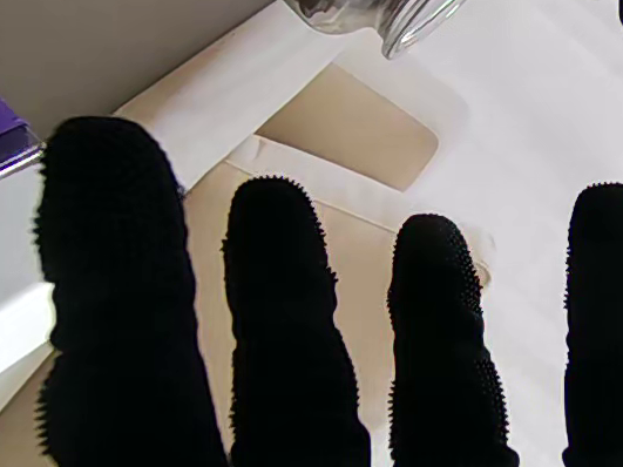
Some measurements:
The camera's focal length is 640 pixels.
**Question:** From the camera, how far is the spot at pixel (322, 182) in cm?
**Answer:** Around 50.0 centimetres.

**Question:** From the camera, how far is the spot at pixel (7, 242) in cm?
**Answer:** Around 17.1 centimetres.

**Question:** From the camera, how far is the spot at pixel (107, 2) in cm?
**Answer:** Around 38.0 centimetres.

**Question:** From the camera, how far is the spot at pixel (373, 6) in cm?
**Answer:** Around 20.8 centimetres.

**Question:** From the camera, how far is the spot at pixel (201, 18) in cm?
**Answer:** Around 48.6 centimetres.

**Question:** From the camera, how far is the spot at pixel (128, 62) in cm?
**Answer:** Around 46.2 centimetres.

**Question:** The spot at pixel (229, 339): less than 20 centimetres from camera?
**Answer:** no

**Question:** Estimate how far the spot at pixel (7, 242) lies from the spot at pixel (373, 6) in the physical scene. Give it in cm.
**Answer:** My estimate is 12.5 centimetres.

